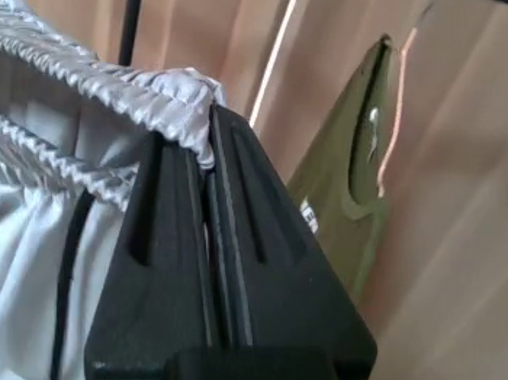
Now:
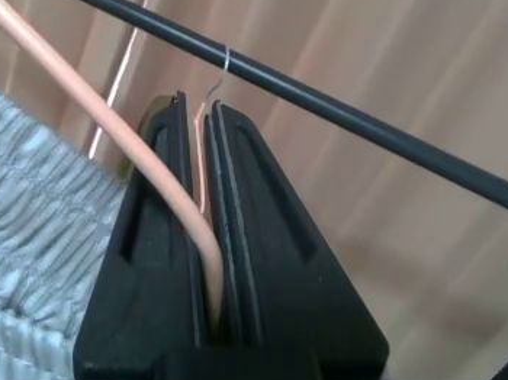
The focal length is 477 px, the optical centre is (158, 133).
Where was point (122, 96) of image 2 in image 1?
[289, 44]
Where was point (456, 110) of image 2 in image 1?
out of view
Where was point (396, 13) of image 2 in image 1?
out of view
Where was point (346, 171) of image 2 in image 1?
out of view
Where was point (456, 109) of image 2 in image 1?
out of view
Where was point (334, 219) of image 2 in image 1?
out of view
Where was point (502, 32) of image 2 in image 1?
out of view
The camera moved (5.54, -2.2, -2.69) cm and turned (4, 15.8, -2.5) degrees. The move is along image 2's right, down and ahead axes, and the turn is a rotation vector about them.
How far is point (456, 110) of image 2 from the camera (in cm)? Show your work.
Match in image 1: out of view, so can't triangulate
Depth by eye ≈ 62.5 cm
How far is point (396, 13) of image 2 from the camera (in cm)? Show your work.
Match in image 1: out of view, so can't triangulate
Depth by eye ≈ 59.7 cm
